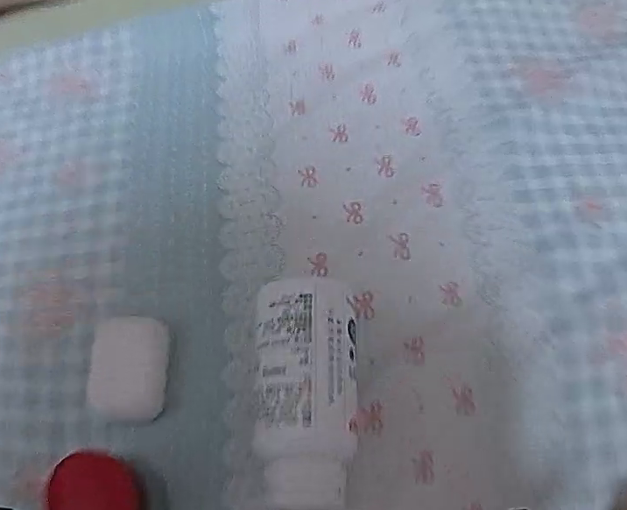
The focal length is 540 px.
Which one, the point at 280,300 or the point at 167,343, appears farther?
the point at 167,343

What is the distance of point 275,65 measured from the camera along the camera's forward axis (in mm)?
379

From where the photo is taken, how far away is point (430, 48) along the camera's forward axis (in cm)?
37.6

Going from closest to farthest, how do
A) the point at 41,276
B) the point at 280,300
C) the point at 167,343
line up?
the point at 280,300 → the point at 167,343 → the point at 41,276

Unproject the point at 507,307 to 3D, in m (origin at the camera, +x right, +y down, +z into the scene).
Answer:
(0.106, 0.025, 0.281)

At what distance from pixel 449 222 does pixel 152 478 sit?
21.9 centimetres

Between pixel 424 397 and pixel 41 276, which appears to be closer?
pixel 424 397

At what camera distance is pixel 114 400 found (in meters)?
0.263

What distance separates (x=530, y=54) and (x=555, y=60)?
0.021m

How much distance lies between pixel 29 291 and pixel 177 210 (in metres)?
0.109

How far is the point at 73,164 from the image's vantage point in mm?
357

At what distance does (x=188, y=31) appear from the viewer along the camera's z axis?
1.319 ft

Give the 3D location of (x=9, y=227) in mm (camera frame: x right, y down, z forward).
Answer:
(-211, -27, 337)

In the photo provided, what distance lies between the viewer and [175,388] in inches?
10.91

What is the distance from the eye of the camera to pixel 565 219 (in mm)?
304

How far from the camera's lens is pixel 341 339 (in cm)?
24.5

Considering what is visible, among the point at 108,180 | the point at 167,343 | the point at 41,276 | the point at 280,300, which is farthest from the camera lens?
the point at 108,180

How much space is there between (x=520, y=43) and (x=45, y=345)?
400 millimetres

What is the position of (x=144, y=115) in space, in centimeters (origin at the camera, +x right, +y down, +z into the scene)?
(-11.9, -10.5, 37.1)

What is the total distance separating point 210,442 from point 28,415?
4.50 inches

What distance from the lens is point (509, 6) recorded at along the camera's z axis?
0.395 metres

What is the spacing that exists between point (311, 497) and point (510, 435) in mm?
108

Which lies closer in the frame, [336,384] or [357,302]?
[336,384]
